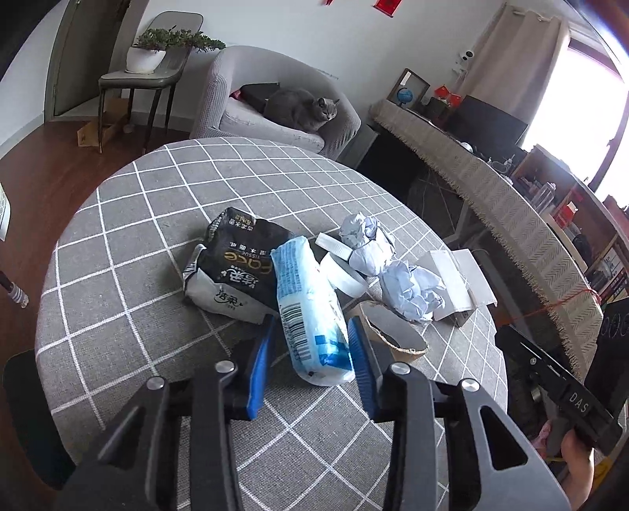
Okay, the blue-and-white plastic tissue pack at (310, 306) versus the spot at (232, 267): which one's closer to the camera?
It's the blue-and-white plastic tissue pack.
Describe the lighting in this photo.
Bright daylight from a window
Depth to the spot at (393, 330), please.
Looks like 15.5 centimeters.
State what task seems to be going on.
A gripper seems to be reaching for items on a cloth-covered table, perhaps to pick them up or tidy them away.
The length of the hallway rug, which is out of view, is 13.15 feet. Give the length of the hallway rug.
The hallway rug is 13.15 feet long.
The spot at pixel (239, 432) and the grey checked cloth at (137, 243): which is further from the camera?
The grey checked cloth at (137, 243), I'd say.
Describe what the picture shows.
A black gripper with blue tips reaches over a round table with a grey checked cloth, holding packets, crumpled paper and cardboard pieces, while a grey cat rests on an armchair behind it.
